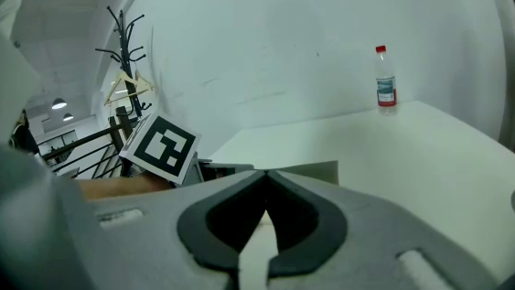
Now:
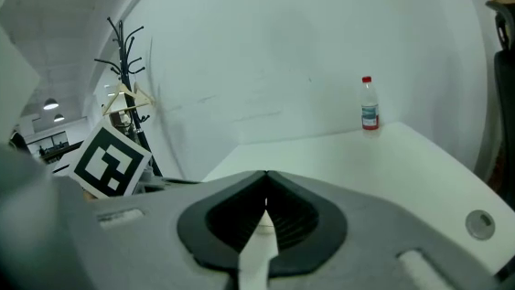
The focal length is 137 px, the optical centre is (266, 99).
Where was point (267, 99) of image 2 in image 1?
[271, 78]
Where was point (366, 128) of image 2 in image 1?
[382, 105]
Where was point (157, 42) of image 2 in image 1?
[158, 29]
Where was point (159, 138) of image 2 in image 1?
hidden
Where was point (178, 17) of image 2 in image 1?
[178, 2]
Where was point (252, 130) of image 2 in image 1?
[256, 113]
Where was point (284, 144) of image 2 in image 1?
[290, 126]
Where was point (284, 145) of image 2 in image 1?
[291, 127]
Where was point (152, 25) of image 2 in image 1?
[153, 14]
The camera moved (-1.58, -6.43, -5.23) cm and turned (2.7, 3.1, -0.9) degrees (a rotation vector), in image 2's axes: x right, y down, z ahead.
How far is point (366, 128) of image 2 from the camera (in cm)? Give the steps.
Same point in image 1: (382, 105)
Lens distortion: too large to triangulate
Estimated depth ≈ 45.0 cm
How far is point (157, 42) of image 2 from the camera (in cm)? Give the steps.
Same point in image 1: (158, 29)
Lens distortion: too large to triangulate
Estimated depth ≈ 85.5 cm
